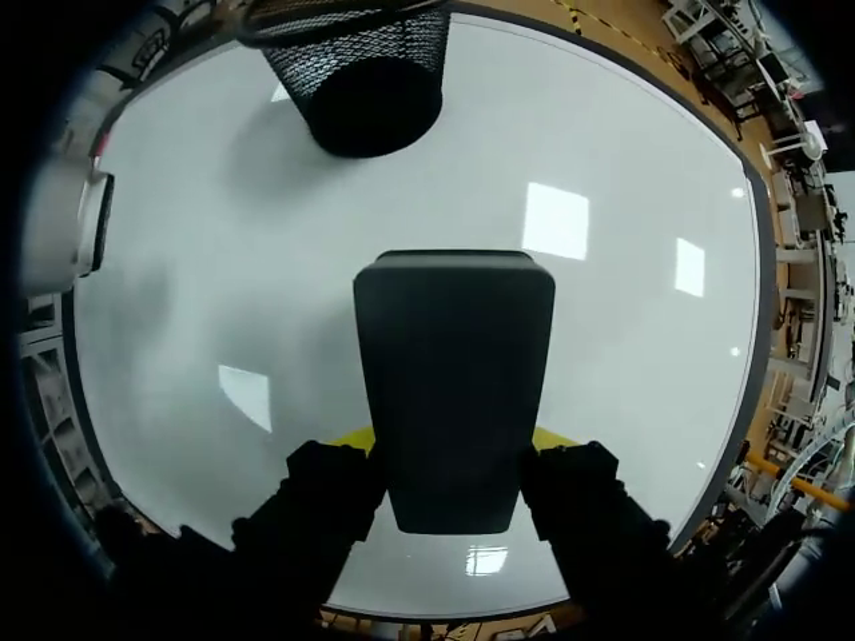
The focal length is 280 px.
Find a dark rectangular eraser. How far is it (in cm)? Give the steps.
Pixel: (454, 386)
Endpoints: (366, 392), (540, 392)
Apparent size = 540 - 366 = 174 px
Physical size: about 4.9 cm
Distance = focal length * physical size / apparent size = 280 * 4.9 / 174 = 7.9 cm
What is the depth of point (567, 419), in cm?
16.1
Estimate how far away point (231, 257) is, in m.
0.131
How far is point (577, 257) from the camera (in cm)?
15.1
